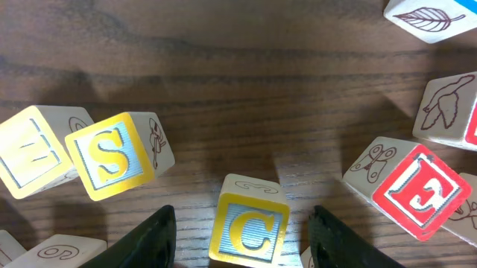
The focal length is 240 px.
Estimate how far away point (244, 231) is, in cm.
9.8
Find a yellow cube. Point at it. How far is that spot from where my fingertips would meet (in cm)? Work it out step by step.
Where the fingertips would meet: pixel (237, 220), depth ≈ 9.5 cm
Yellow cube: pixel (115, 163), depth ≈ 9.8 cm
Ahead = object depth - fingertip depth = 9.8 - 9.5 = 0.3 cm
Right of the fingertips ≈ -5.0 cm
Down from the fingertips ≈ -2.2 cm
Straight-line distance = sqrt(ahead^2 + right^2 + down^2) = sqrt(0.3^2 + (-5.0)^2 + (-2.2)^2) = 5.5 cm
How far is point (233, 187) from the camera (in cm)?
10.4
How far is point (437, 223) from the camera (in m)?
0.096
